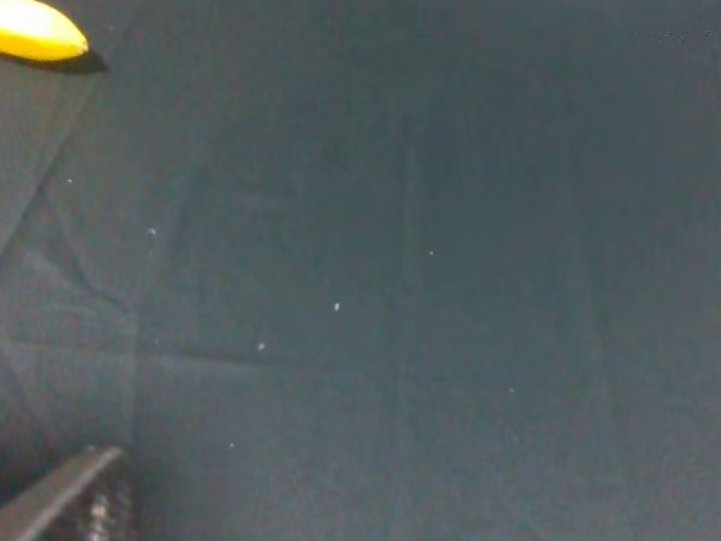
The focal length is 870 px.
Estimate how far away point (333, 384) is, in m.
0.41
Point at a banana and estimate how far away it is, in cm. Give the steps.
Location: (25, 29)
Endpoints: (21, 57), (35, 0)
Apparent size = sqrt((35 - 21)^2 + (57 - 0)^2) = 59 px
Real size: about 3.6 cm
Distance = focal length * real size / apparent size = 870 * 3.6 / 59 = 53.1 cm
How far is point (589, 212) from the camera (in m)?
0.50
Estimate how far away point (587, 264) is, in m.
0.47
